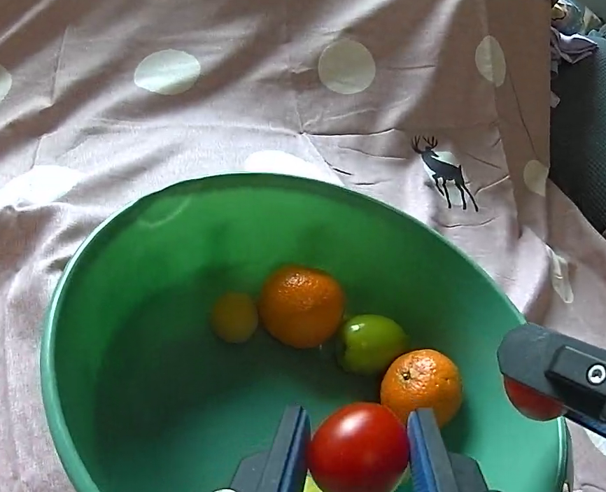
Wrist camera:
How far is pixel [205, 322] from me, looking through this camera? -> 22.0 centimetres
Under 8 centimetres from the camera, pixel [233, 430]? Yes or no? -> no
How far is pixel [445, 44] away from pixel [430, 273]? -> 36.9 centimetres
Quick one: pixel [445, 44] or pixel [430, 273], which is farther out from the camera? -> pixel [445, 44]
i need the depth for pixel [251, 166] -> 36.1 centimetres
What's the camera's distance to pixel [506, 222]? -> 45.4 centimetres
